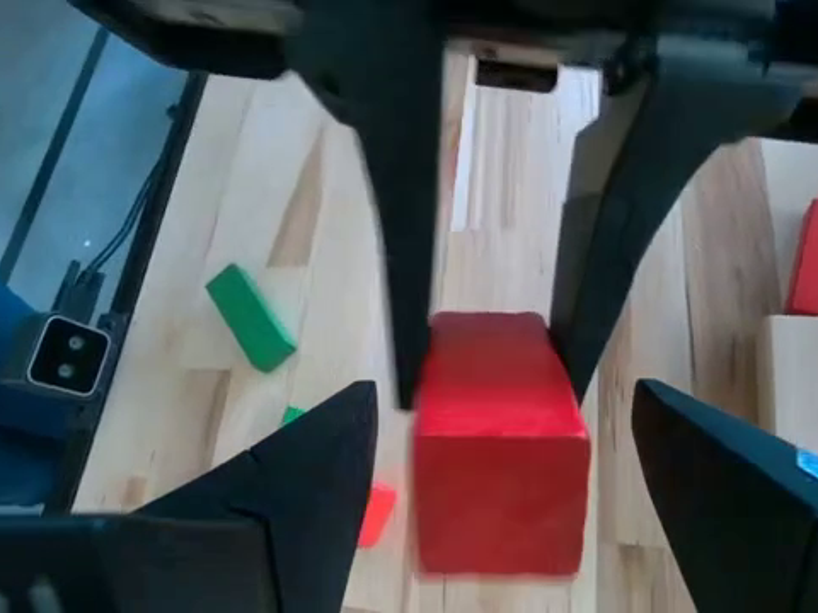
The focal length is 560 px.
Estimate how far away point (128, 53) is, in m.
2.028
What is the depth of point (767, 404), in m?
0.243
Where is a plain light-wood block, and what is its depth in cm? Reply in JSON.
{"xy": [806, 414], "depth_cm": 22.5}
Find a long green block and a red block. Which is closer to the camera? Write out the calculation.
Long green block: pixel (264, 339), depth ~ 32.9 cm
Red block: pixel (503, 450), depth ~ 9.0 cm
Compare the depths: 9.0 < 32.9
Closer: red block
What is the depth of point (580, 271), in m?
0.116
